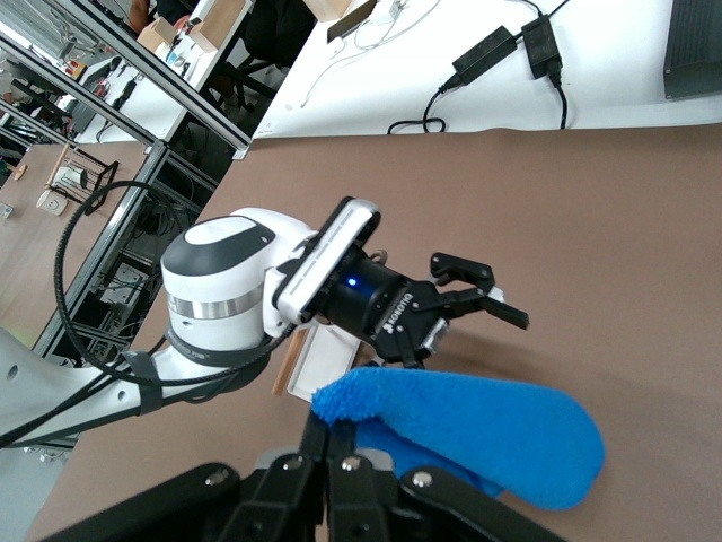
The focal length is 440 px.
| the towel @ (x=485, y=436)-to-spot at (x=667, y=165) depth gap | 352 millimetres |
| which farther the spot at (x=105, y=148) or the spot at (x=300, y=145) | The spot at (x=105, y=148) |
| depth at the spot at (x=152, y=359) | 427 millimetres |
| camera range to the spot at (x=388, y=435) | 160 millimetres |
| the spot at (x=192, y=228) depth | 377 millimetres |
